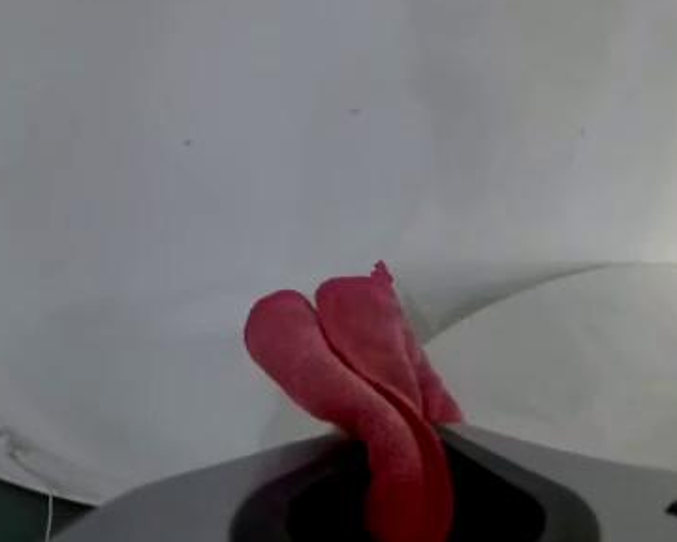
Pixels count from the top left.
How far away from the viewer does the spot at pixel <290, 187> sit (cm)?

19

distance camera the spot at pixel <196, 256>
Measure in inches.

8

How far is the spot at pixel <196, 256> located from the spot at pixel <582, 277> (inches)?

14

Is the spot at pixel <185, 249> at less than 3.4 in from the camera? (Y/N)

N.

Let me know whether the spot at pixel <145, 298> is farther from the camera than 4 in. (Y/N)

Y.

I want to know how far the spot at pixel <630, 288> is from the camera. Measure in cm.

20

